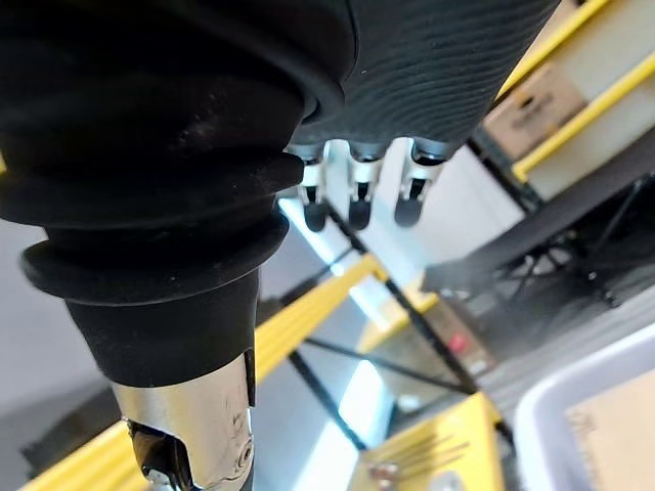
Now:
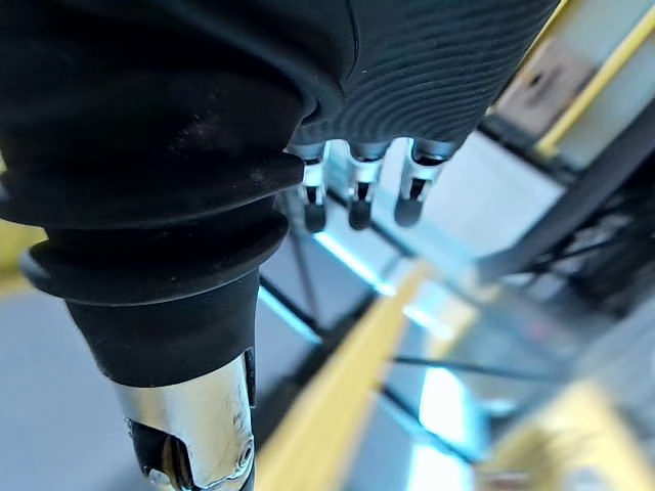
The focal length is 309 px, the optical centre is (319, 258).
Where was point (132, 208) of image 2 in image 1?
on the gripper
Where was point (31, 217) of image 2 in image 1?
on the gripper
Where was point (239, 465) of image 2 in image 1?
on the gripper
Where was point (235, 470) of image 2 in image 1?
on the gripper
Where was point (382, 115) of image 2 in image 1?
on the gripper
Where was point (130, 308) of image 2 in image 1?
on the gripper
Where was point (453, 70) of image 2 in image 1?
on the gripper
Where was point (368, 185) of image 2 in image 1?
on the gripper
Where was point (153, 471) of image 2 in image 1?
on the gripper
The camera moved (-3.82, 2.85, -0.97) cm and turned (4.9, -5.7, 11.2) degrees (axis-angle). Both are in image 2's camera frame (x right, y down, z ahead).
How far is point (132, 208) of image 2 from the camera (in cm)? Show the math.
Match in image 1: it moves with the camera, so can't triangulate
Estimated depth: about 4.5 cm
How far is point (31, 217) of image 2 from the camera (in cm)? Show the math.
Match in image 1: it moves with the camera, so can't triangulate
Estimated depth: about 4.6 cm
